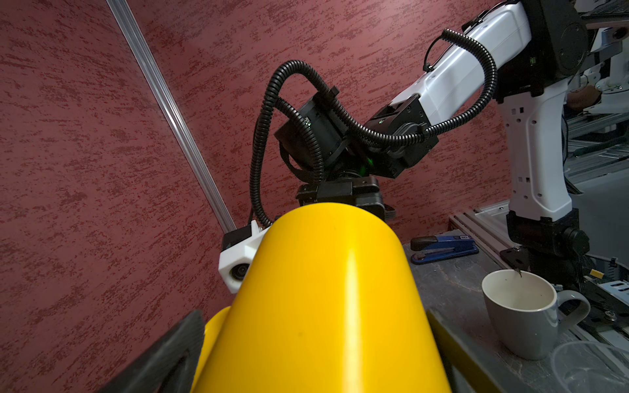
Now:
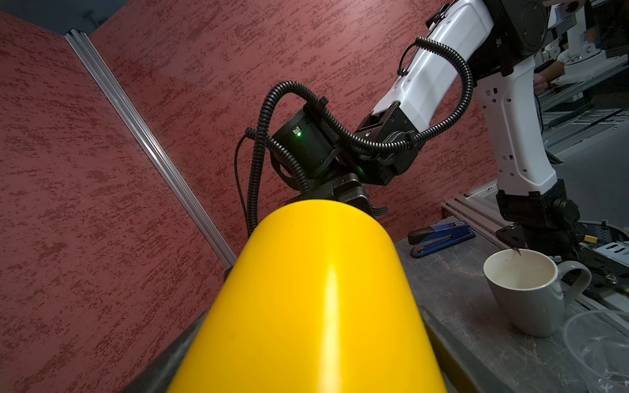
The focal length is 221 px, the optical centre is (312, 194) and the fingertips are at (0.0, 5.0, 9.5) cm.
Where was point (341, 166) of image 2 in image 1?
[349, 157]
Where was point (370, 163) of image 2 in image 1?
[379, 155]
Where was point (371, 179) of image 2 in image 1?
[380, 171]
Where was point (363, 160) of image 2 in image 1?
[372, 152]
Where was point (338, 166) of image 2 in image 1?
[347, 157]
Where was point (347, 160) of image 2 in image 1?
[356, 151]
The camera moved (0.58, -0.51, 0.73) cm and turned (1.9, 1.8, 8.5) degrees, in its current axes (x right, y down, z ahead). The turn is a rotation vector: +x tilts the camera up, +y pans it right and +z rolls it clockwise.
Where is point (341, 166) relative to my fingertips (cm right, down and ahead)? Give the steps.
In image 1: (349, 157)
Lens distortion: small
Corrected for the turn = (349, 157) rotated by (-1.9, -1.8, -8.5) degrees = (336, 160)
Parallax in y = 160 - 166 = -6 px, too small to triangulate
Depth by eye ≈ 25.1 cm
Right of the camera ≈ 3.3 cm
Down from the camera ≈ -3.0 cm
From the fingertips = (right, down, depth) - fingertips = (3.3, -3.0, 25.1) - (0.0, 5.0, 9.5) = (3.3, -8.0, 15.6) cm
Between the fingers? no
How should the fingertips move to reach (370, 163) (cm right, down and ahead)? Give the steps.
In image 1: (379, 155)
Lens distortion: small
Corrected for the turn = (379, 155) rotated by (-1.9, -1.8, -8.5) degrees = (365, 154)
Parallax in y = 154 - 163 = -9 px, too small to triangulate
Depth by eye ≈ 23.8 cm
Right of the camera = (x - centre x) × depth / focal length = (370 - 312) × 23.8 / 221 = 6.2 cm
Down from the camera = (y - centre y) × depth / focal length = (163 - 194) × 23.8 / 221 = -3.3 cm
From the fingertips = (right, down, depth) - fingertips = (6.2, -3.3, 23.8) - (0.0, 5.0, 9.5) = (6.2, -8.3, 14.3) cm
Between the fingers? no
